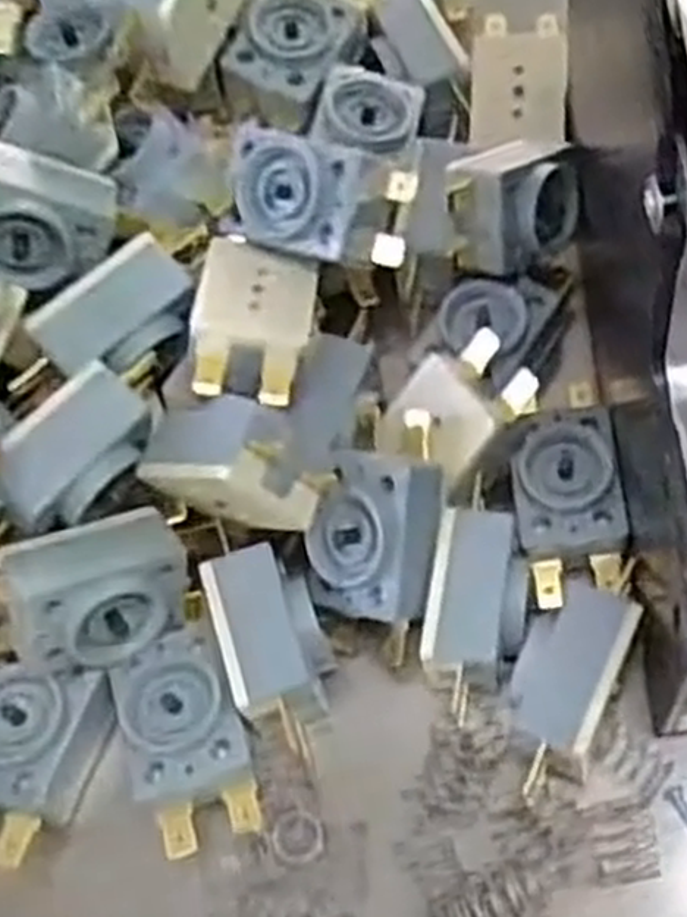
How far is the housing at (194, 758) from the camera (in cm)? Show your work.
Edges: (172, 631), (240, 835)
Actual span ~ 4.7 cm
Span in the image = sqrt((240 - 172)**2 + (835 - 631)**2) = 215 px
Focal length ~ 1150 px
Distance = focal length * actual span / span in the image = 1150 * 4.7 / 215 = 25.1 cm
